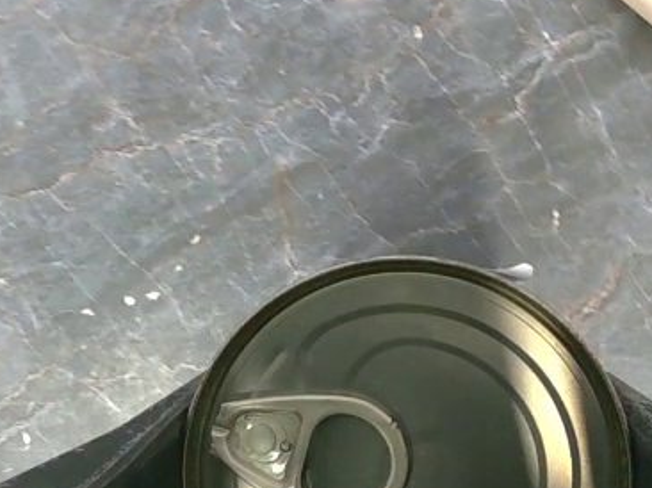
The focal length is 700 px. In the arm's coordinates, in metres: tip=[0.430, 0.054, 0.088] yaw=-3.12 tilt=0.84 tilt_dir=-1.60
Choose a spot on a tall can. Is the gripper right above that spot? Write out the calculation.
Tall can: pixel (408, 474)
Where the gripper would land: (406, 395)
Gap right in the image ≈ -0.001 m
Gap up in the image ≈ -0.008 m
Image right, in the arm's axes = (cos(yaw), sin(yaw)) = (cos(-3.12), sin(-3.12)) = (-1.000, -0.022)
Image up, in the arm's axes = (-sin(yaw), cos(yaw)) = (0.022, -1.000)
Move = gap right · image right + gap up · image up = -0.001 · (-1.000, -0.022) + (-0.008) · (0.022, -1.000) = (0.001, 0.008) m
Target = tip + move = (0.430, 0.054) + (0.001, 0.008) = (0.431, 0.062) m
Length of the move = √(0.001² + 0.008²) = 0.008 m
Lined up (within 0.02 m)? 0.008 < 0.02, so yes
